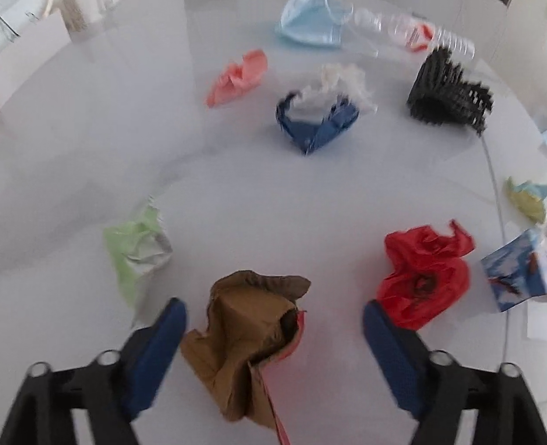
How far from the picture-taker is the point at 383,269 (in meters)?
0.163

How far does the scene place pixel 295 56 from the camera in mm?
267

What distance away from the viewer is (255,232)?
0.168 meters

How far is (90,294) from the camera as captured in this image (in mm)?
140

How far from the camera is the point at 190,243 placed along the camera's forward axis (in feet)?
0.529

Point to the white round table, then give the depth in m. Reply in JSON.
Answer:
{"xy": [261, 196], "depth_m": 0.180}

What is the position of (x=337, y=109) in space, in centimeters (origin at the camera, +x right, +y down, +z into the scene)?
(4.7, -8.3, 18.1)

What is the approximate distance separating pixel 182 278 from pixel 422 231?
145mm

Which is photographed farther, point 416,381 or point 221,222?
point 221,222

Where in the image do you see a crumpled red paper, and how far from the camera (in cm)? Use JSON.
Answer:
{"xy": [425, 278], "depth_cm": 12.8}

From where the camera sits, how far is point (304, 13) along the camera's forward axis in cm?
24.7

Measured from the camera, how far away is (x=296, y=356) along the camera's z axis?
0.450 feet

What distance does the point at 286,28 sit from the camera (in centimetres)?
25.3

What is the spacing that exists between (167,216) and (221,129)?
0.278 ft

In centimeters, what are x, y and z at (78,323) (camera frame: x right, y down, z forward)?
(-12.7, 6.3, 13.1)

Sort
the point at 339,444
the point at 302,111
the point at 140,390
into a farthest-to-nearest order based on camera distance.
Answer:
the point at 302,111 > the point at 339,444 > the point at 140,390

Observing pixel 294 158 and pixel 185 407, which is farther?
pixel 294 158

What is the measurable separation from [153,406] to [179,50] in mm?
350

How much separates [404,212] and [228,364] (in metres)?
0.158
